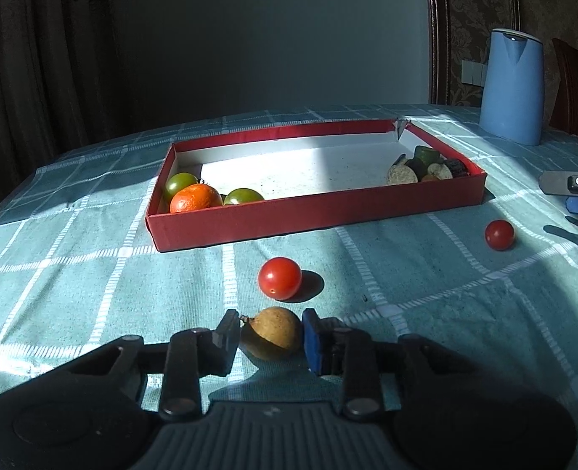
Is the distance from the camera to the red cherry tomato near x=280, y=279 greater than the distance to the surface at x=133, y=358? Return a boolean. true
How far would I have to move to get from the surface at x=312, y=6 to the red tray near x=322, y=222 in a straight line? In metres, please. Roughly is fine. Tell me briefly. I get 1.08 m.
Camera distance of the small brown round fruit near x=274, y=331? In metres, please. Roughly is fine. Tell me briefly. Roughly 0.13 m from the viewpoint.
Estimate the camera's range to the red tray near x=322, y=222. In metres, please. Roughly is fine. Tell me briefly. I'd estimate 0.25 m.
